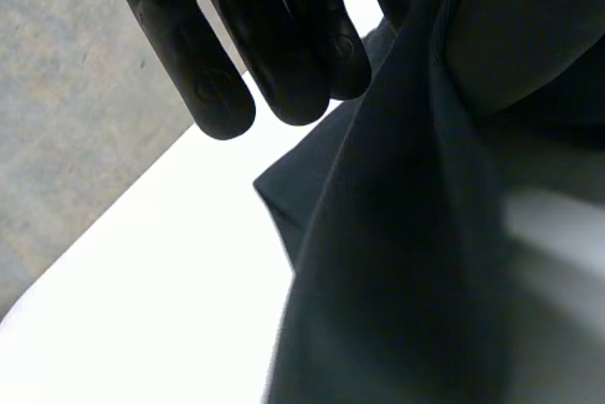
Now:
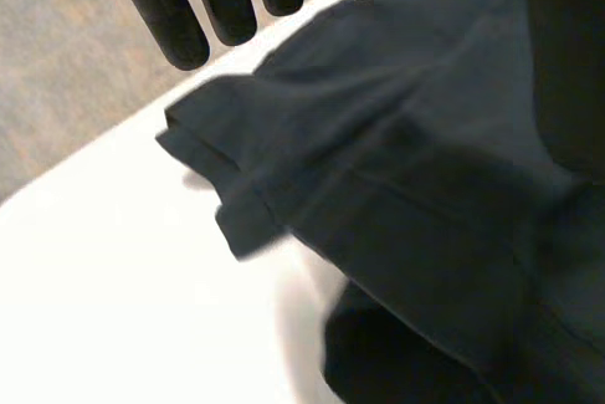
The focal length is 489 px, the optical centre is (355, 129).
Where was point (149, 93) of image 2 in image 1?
[142, 161]
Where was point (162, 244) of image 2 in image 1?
[184, 323]
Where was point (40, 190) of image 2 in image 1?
[47, 287]
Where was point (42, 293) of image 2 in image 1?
out of view
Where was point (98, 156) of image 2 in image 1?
[101, 238]
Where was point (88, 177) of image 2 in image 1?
[94, 263]
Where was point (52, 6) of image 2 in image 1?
[24, 94]
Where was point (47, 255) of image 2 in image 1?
[65, 358]
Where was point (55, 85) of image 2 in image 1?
[42, 174]
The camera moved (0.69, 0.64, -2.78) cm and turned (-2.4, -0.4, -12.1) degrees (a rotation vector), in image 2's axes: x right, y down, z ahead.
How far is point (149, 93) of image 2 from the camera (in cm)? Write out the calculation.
In image 1: (142, 161)
Lens distortion: small
Without the rotation = (142, 161) rotated by (2.4, 0.4, 12.1) degrees = (146, 96)
Shift in x = 146 - 149 = -3 px, too small to triangulate
Estimated depth ≈ 68.2 cm
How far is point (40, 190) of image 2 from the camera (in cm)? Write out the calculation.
In image 1: (47, 287)
Lens distortion: small
Without the rotation = (47, 287) rotated by (2.4, 0.4, 12.1) degrees = (31, 198)
Shift in x = 31 - 40 = -9 px, too small to triangulate
Estimated depth ≈ 59.9 cm
